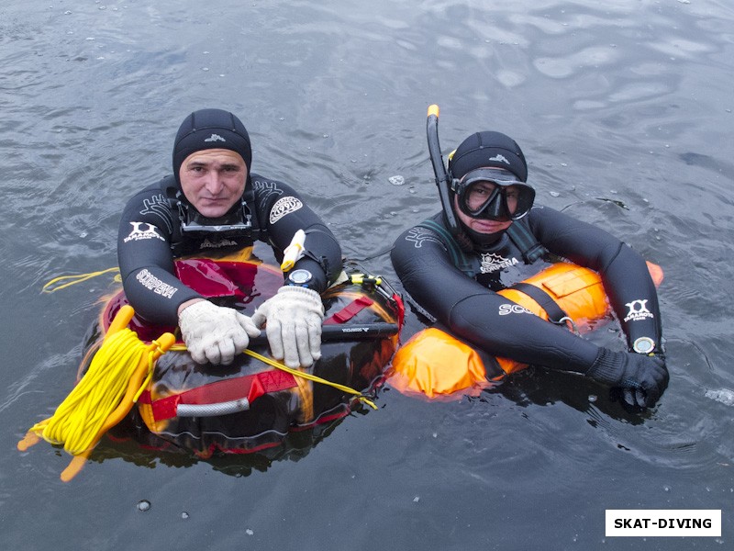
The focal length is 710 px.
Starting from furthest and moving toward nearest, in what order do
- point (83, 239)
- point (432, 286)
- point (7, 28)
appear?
1. point (7, 28)
2. point (83, 239)
3. point (432, 286)

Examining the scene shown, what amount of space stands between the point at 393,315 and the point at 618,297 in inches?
52.4

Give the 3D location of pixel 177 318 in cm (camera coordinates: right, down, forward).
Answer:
(-87, 20, 326)

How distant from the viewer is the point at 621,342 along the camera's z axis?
4.09 metres

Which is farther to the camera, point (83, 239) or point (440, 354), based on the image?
point (83, 239)

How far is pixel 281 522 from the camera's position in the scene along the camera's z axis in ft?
9.76

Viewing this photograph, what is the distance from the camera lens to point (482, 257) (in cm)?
441

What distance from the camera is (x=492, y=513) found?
3.05 meters

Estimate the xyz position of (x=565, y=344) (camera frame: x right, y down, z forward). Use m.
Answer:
(1.02, 0.36, 3.62)

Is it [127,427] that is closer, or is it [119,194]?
[127,427]

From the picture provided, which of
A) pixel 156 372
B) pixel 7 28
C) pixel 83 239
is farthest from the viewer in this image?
pixel 7 28

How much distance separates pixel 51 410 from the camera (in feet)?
11.5

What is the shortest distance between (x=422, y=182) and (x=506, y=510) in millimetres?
3567

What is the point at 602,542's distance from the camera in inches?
116

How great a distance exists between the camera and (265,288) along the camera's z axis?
382 cm

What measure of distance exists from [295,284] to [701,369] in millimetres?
2320

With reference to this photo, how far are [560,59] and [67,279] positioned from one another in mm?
6242

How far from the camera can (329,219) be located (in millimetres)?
5586

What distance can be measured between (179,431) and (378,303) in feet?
3.95

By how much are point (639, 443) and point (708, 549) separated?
615mm

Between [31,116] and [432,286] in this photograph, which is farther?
[31,116]

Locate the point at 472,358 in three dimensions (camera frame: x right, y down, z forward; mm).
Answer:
(542, 429, 3646)

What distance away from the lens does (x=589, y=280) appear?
424cm
